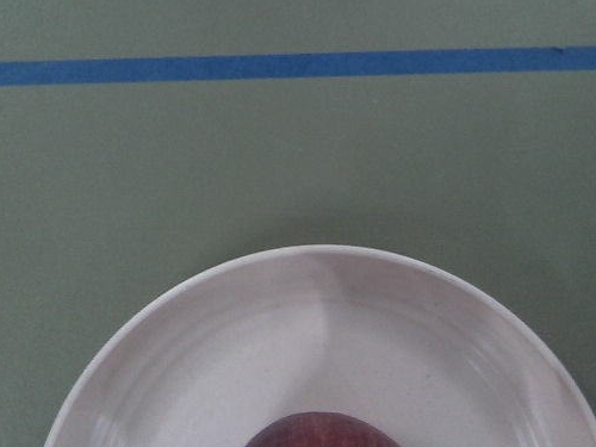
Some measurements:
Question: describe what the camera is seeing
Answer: A pale round dish with a dark reddish rounded object partly in view at the bottom, on a grey-green surface with a strip of blue tape across it.

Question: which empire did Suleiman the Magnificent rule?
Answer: He ruled the Ottoman Empire.

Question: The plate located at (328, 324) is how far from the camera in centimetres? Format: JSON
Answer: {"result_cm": 21.1}

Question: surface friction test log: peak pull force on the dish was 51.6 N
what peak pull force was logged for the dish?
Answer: 51.6 N

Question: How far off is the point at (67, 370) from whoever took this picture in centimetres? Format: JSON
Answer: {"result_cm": 21.9}

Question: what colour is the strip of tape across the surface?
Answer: The tape is blue.

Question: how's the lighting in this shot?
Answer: It's fairly dim and soft, with muted colours.

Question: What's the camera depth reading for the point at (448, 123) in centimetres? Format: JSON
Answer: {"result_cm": 22.3}

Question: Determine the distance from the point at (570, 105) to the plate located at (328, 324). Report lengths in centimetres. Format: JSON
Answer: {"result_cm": 13.1}

